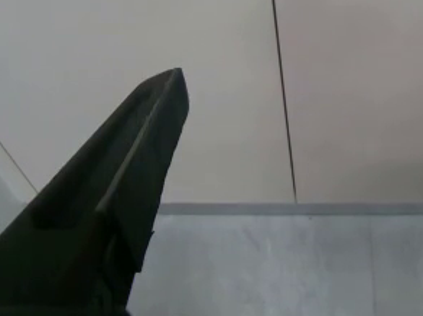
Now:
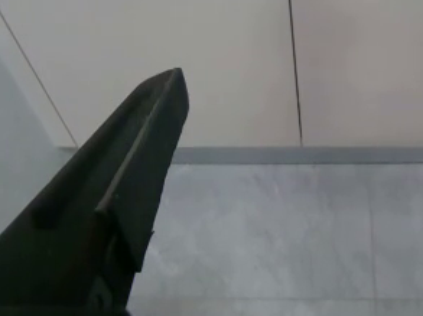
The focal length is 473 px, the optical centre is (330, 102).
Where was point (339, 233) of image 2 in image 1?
[338, 297]
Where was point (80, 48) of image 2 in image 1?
[40, 103]
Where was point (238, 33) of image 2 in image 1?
[221, 89]
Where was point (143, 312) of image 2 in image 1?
out of view
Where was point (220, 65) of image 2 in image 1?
[201, 121]
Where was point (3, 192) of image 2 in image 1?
out of view
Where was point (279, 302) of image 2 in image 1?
out of view
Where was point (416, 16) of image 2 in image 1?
out of view
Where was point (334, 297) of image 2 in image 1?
out of view
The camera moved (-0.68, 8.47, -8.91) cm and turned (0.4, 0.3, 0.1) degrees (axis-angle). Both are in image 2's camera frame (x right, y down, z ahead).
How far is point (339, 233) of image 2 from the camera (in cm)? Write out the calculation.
In image 1: (338, 297)
Lens distortion: small
Corrected for the turn = (338, 297) rotated by (-0.4, -0.3, -0.1) degrees = (336, 301)
Parallax in y = 301 − 233 = 68 px
Pixels from centre = 301 − 102 = 199 px
Depth = (focal length × move down − pixels from centre × move ahead) / parallax = (473 × 8.47 − 199 × (-8.91)) / 68 = (4006.31 − (-1773.09)) / 68 = 5779.4 / 68 = 85.0 cm
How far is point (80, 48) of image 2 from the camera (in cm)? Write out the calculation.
In image 1: (40, 103)
Lens distortion: small
Corrected for the turn = (40, 103) rotated by (-0.4, -0.3, -0.1) degrees = (37, 107)
Parallax in y = 107 − 48 = 59 px
Pixels from centre = 107 − 102 = 5 px
Depth = (focal length × move down − pixels from centre × move ahead) / parallax = (473 × 8.47 − 5 × (-8.91)) / 59 = (4006.31 − (-44.55)) / 59 = 4050.86 / 59 = 68.7 cm
